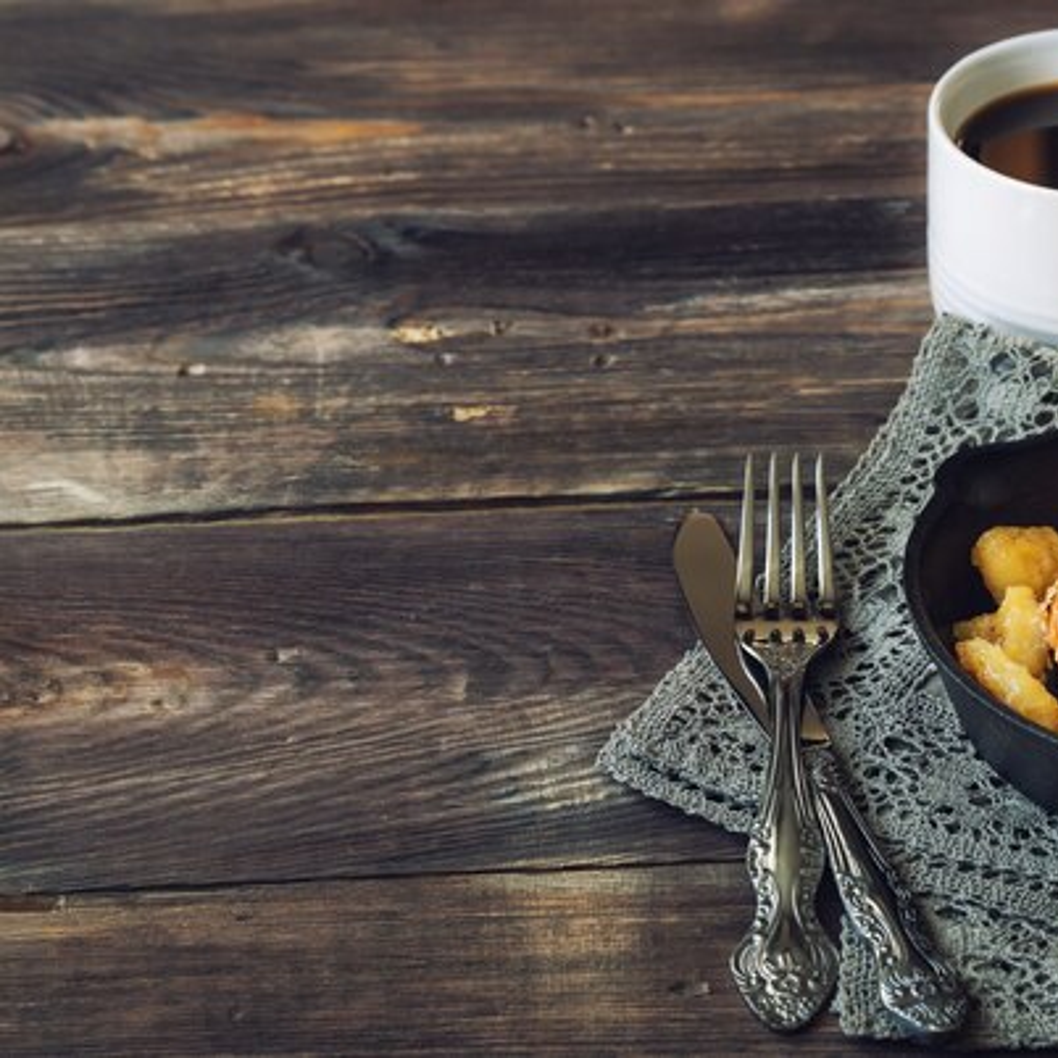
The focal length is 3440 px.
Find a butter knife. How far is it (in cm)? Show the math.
Position in the image: (838, 811)
Edges: (680, 527), (948, 1032)
Size in pixels = sqrt((948 - 680)**2 + (1032 - 527)**2) = 572 px
True size ~ 14.3 cm
Distance = focal length * true size / size in pixels = 3440 * 14.3 / 572 = 86.0 cm
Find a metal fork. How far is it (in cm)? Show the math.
Position in the image: (785, 819)
Edges: (775, 456), (785, 1030)
Size in pixels = sqrt((785 - 775)**2 + (1030 - 456)**2) = 574 px
True size ~ 14.4 cm
Distance = focal length * true size / size in pixels = 3440 * 14.4 / 574 = 86.3 cm
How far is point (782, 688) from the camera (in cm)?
91.2
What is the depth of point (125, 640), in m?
0.979
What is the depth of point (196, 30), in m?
1.346
